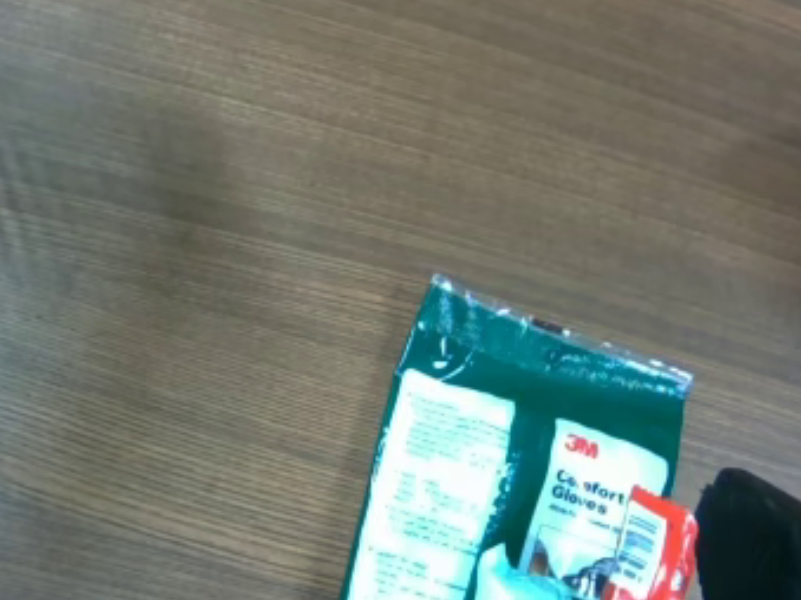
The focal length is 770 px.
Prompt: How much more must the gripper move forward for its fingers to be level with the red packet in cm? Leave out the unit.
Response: 17.2

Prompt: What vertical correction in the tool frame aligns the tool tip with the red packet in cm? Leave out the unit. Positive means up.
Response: -19.0

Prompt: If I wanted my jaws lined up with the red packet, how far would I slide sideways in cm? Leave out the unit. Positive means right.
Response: +15.5

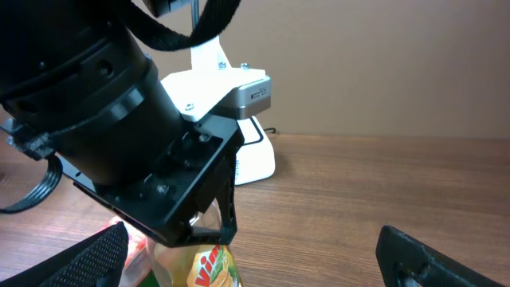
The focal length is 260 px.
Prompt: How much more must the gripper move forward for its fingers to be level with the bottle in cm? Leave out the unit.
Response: 5.8

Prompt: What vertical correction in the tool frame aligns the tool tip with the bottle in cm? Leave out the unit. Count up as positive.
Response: -8.4

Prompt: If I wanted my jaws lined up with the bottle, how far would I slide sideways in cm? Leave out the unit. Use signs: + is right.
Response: -3.8

